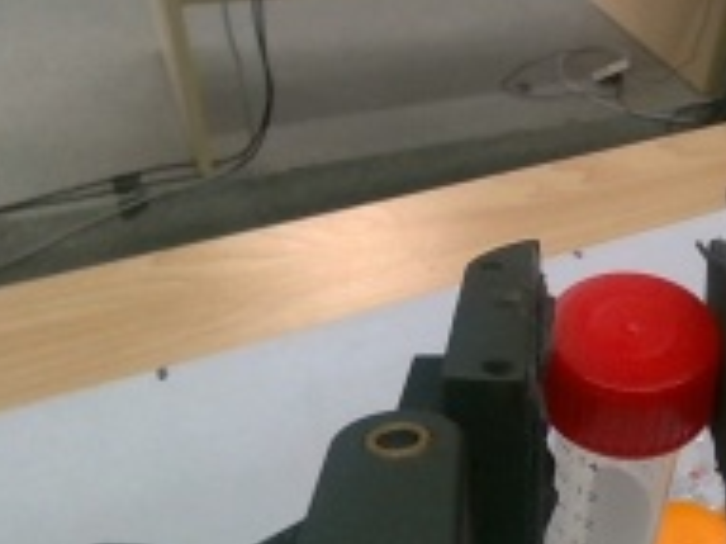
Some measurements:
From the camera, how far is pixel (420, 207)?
47.5 centimetres
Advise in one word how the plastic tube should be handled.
Gently
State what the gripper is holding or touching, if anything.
The gripper is holding a clear plastic tube with a red screw cap between its dark jaws.
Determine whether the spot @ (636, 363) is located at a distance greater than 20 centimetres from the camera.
no
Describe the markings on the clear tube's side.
It has a column of small dark printed graduation marks.
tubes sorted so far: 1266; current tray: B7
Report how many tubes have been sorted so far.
1266 tubes
